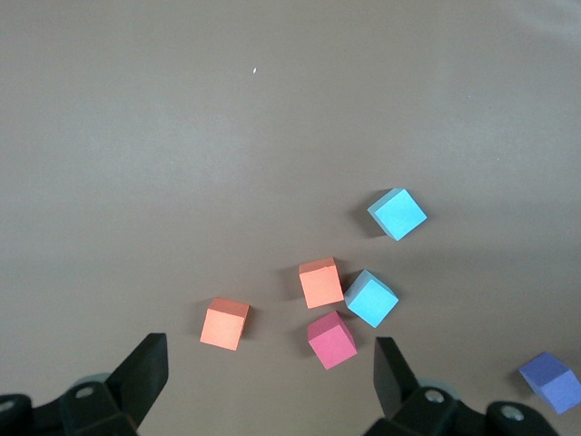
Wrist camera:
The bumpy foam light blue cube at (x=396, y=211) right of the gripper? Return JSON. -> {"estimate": true}
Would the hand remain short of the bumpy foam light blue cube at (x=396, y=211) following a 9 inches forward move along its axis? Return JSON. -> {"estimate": true}
